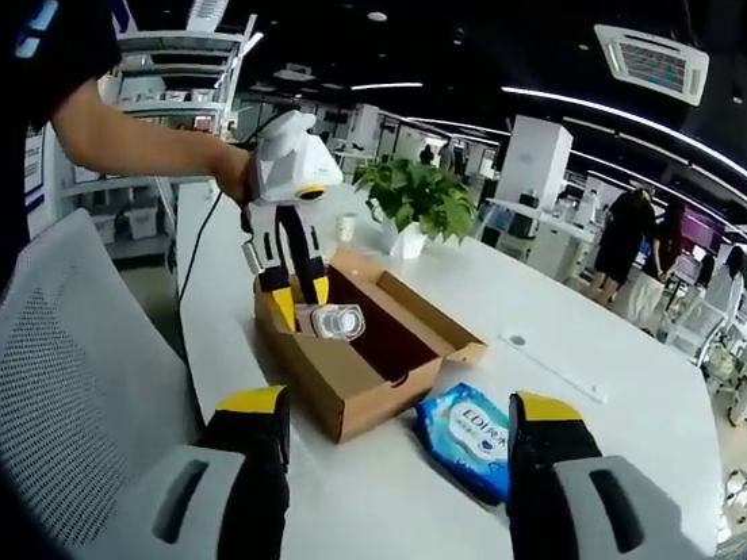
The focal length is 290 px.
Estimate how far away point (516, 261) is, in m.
1.17
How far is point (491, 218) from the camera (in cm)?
438.9
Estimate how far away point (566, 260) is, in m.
3.01
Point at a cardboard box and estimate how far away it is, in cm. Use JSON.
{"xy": [359, 383], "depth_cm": 38.9}
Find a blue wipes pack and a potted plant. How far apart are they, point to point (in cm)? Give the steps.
Blue wipes pack: at (462, 428), depth ≈ 31.1 cm
Potted plant: at (422, 200), depth ≈ 78.8 cm
Offset in the image plane ≈ 37.7 cm
Depth offset = 78.8 − 31.1 = 47.7 cm
Distance = √(offset in the image plane² + depth offset²) = √(37.7² + 47.7²) = 60.8 cm
